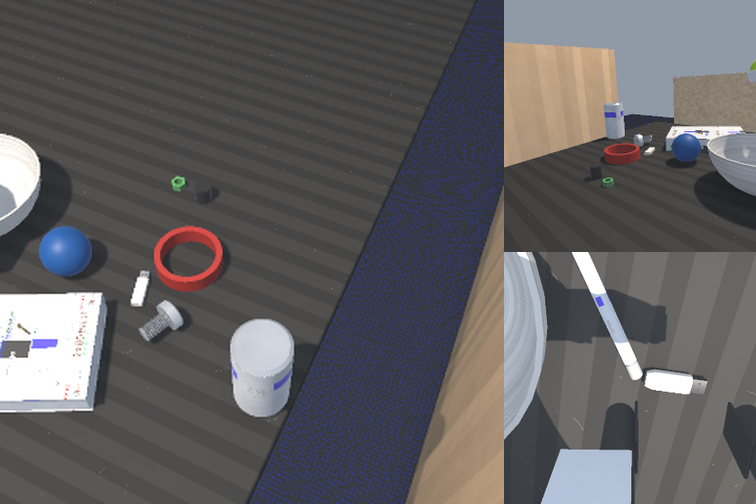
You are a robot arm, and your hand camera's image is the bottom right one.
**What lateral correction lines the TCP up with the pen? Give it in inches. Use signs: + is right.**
-1.8

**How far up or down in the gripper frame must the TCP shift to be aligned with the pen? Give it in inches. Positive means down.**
-1.8

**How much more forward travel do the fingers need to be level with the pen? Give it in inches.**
2.9

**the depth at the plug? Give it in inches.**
7.4

